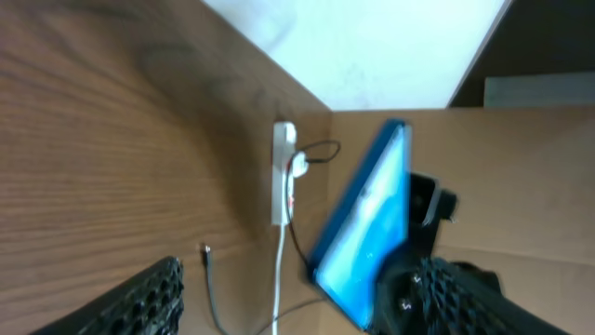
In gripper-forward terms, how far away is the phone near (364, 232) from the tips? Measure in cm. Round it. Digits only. 3
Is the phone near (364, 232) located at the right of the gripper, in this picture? Yes
